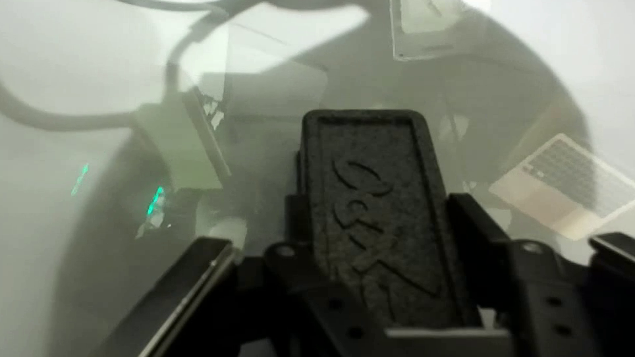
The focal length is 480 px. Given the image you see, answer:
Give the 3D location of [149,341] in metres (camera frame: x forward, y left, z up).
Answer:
(0.088, 0.031, -0.030)

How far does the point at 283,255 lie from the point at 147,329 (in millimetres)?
39

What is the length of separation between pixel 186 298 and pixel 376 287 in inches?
2.33

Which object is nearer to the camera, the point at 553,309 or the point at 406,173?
the point at 553,309

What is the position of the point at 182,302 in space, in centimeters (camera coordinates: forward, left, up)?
(9.9, 2.8, -2.6)

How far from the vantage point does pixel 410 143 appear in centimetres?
18.2

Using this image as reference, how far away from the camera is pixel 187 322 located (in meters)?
0.095

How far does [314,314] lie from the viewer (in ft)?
0.301

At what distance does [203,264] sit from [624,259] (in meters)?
0.101

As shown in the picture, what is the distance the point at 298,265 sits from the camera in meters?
0.116

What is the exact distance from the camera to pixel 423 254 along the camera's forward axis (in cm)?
14.7

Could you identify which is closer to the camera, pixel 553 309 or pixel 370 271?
pixel 553 309

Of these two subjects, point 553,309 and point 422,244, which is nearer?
point 553,309

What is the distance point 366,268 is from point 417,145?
0.058 m

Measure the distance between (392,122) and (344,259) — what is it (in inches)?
2.69

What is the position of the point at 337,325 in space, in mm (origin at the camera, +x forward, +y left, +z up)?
(89, -4, -27)

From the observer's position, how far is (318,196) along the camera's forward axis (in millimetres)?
159

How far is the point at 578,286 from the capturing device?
123 mm

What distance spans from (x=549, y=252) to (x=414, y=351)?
2.23 inches

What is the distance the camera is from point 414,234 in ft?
0.500

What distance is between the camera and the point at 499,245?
0.435 feet
